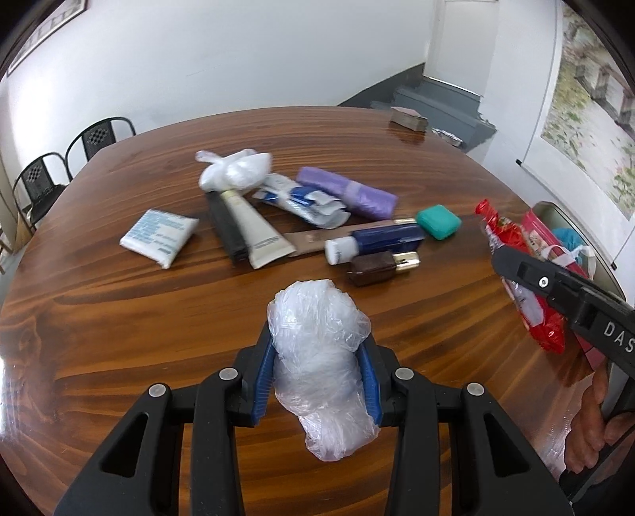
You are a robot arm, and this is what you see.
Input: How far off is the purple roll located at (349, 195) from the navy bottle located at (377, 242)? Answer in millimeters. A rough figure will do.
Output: 71mm
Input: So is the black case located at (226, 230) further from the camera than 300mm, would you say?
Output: no
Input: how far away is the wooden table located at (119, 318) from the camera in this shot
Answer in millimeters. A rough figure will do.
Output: 154mm
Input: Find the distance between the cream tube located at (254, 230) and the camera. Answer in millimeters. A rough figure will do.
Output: 206mm
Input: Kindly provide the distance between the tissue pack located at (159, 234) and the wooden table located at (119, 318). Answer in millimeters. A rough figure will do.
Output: 87mm
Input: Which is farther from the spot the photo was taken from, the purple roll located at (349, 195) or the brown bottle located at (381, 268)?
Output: the purple roll
